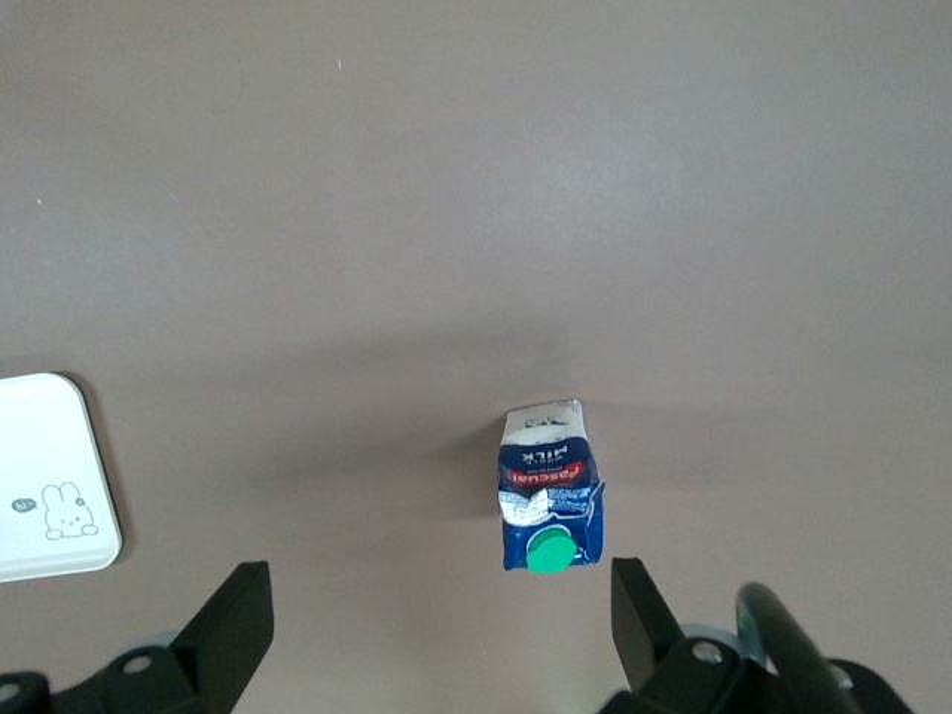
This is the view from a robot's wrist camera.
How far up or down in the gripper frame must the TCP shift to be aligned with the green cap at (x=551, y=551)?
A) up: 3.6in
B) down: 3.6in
B) down: 3.6in
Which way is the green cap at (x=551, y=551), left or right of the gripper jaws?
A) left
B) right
B) right
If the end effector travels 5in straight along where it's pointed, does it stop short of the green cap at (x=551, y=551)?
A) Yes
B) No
A) Yes
